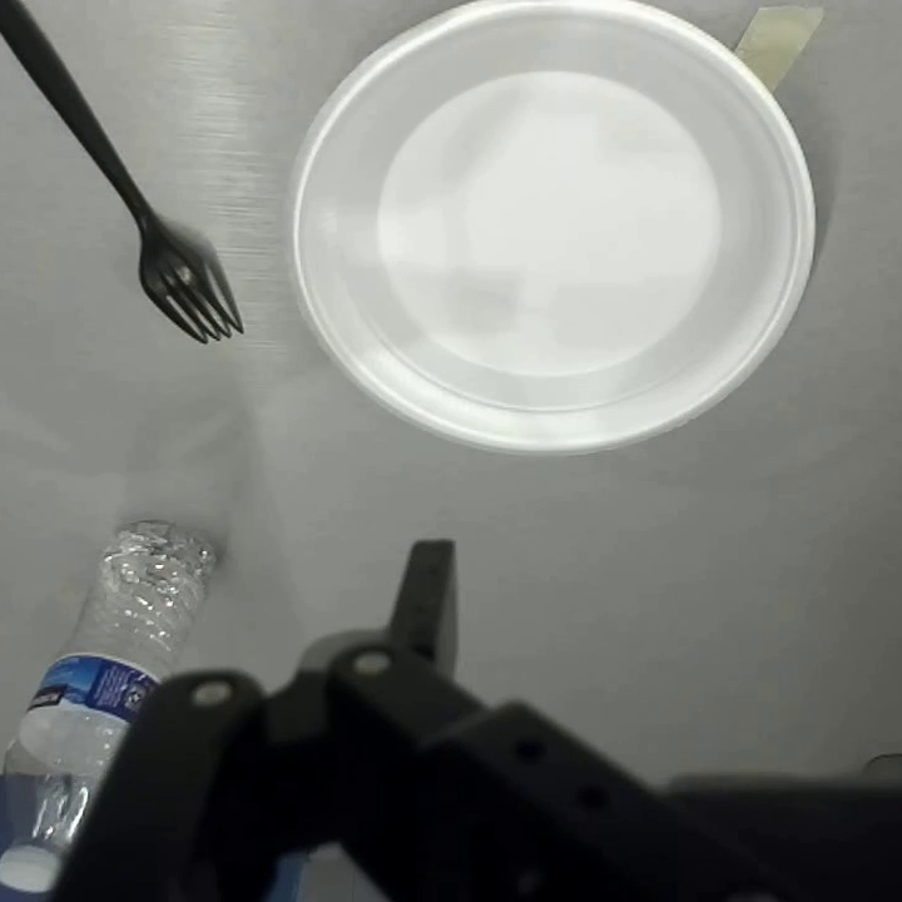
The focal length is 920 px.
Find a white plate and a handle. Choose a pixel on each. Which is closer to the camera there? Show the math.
White plate: pixel (553, 227), depth ≈ 40.7 cm
Handle: pixel (24, 39), depth ≈ 36.1 cm
Depths: 36.1 < 40.7
Closer to the camera: handle
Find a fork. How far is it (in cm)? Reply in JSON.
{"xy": [181, 271], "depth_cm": 42.2}
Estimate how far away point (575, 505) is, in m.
0.533
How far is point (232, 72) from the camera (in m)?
0.368
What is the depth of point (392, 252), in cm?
41.6
